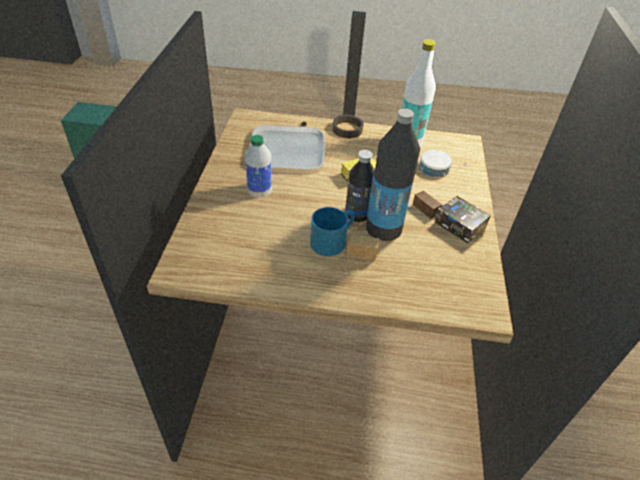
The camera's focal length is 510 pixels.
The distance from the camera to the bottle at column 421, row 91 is 131cm.
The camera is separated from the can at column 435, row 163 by 135cm.
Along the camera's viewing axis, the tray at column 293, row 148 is 143cm out.
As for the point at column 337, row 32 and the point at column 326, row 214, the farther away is the point at column 337, row 32.
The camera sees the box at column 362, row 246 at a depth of 112cm.
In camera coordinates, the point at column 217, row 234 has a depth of 118cm.
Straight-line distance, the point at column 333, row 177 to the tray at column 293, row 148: 16cm.
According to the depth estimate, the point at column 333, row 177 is 135cm from the camera.
